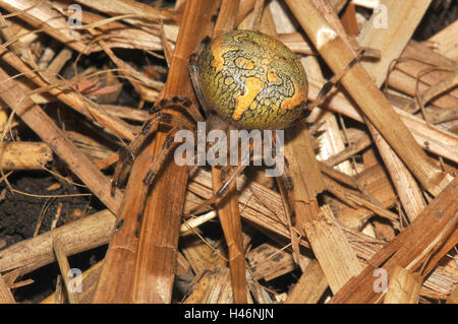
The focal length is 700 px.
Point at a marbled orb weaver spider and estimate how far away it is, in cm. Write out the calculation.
Pixel: (236, 95)
Endpoints: (116, 167), (362, 51)
Apparent span = √((362 - 116)² + (167 - 51)²) = 272 px
Real span ≈ 3.3 cm
Distance from the camera = focal length · real span / apparent span = 700 · 3.3 / 272 = 8.5 cm
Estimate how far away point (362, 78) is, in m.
0.095
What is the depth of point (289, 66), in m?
0.085
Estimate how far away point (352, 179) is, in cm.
9.4
